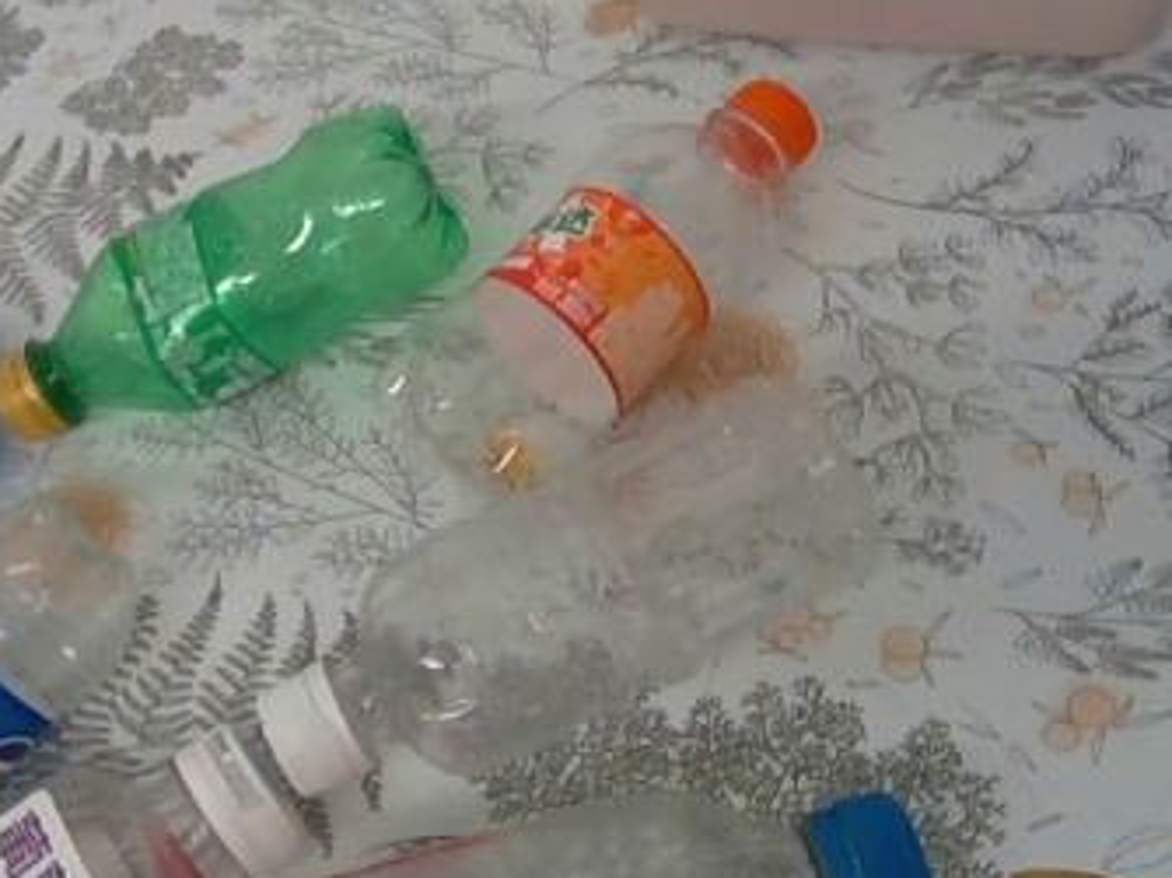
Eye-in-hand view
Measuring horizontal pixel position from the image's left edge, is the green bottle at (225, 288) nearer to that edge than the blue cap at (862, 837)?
Yes.
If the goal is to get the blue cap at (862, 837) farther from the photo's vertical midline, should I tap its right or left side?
Left.
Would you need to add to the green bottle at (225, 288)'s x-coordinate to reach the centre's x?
Yes.
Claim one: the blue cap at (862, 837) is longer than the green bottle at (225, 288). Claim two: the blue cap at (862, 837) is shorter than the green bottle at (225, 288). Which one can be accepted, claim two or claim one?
Claim two.
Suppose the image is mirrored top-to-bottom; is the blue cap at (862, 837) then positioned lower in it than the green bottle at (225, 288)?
No.
